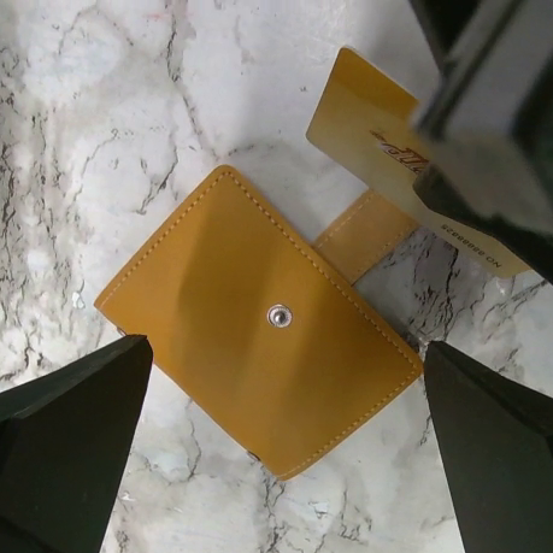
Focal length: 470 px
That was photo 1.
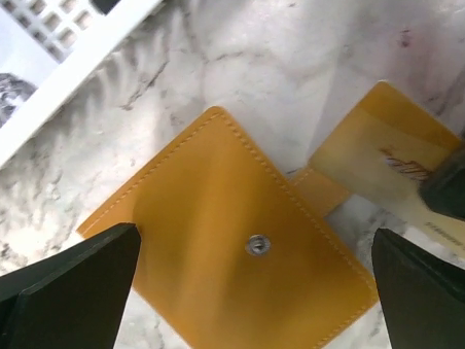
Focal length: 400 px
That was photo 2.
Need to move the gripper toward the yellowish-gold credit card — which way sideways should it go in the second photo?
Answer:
right
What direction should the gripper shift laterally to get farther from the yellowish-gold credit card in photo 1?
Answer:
left
